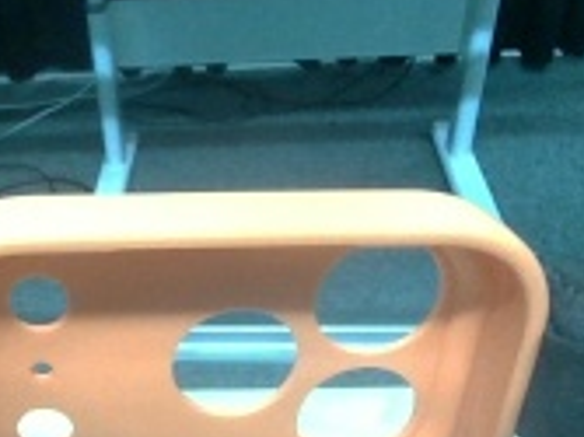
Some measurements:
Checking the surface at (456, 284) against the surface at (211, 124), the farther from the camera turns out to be the surface at (211, 124).
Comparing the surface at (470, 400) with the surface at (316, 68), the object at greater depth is the surface at (316, 68).
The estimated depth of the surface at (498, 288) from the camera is 9.0 cm.
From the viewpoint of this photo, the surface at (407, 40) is 166.0 cm away.
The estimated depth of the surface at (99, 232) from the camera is 7.6 cm.
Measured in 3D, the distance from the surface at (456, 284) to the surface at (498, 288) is 0.5 cm.
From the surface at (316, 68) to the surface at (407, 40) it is 54.1 cm.
